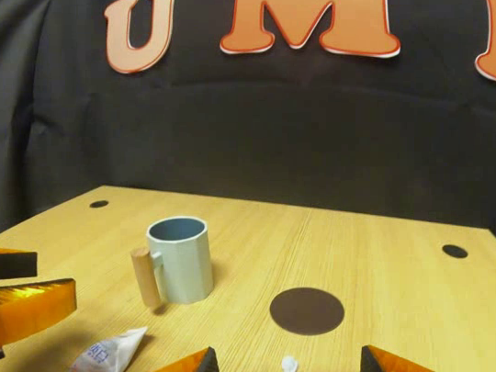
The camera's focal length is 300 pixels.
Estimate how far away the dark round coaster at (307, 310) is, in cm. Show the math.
Actual span ≈ 8.9 cm
Edges: (270, 311), (343, 311)
Apparent span = 343 − 270 = 73 px
Distance = focal length × actual span ÷ apparent span = 300 × 8.9 ÷ 73 = 36.6 cm
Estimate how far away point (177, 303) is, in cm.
34.1
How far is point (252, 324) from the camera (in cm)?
31.6
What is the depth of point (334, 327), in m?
0.311
